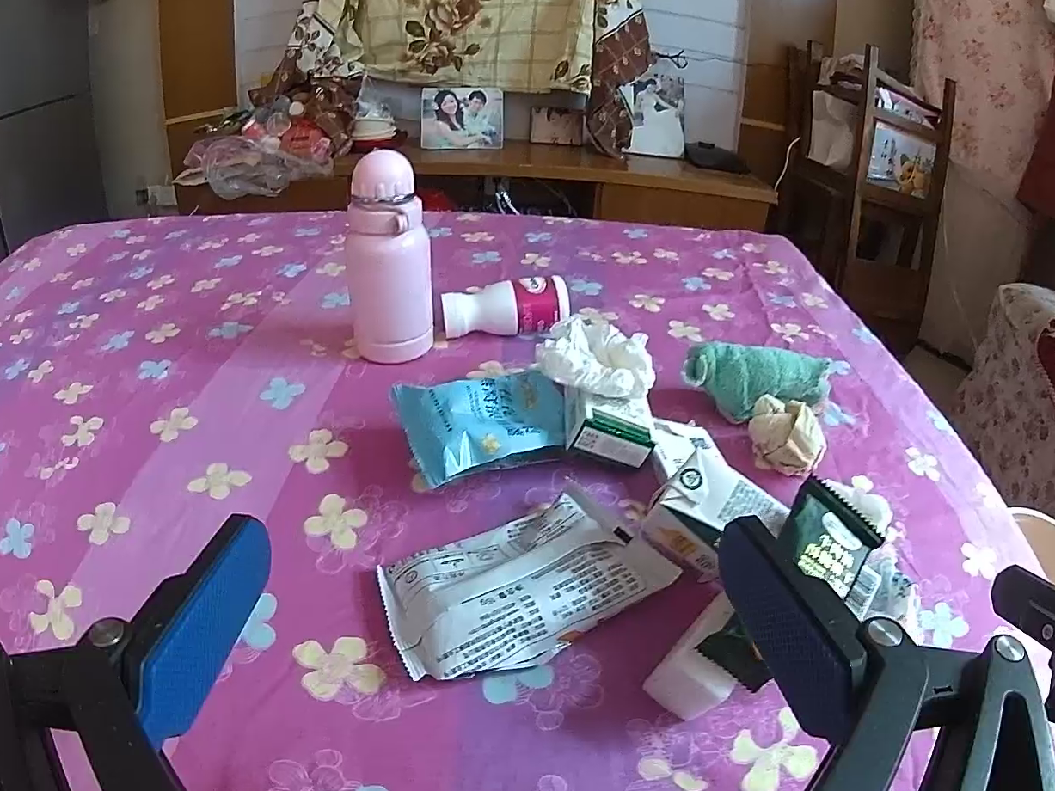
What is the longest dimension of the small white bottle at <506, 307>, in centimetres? It measures roughly 11.2 cm.
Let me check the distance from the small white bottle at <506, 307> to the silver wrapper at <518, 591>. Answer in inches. My estimate is 10.6 in.
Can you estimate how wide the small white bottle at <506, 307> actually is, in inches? Just about 1.9 in.
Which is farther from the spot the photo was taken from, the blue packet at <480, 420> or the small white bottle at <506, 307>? That's the small white bottle.
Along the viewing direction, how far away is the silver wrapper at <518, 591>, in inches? Maybe 8.9 in.
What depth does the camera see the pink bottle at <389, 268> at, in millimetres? Somewhere near 387 mm.
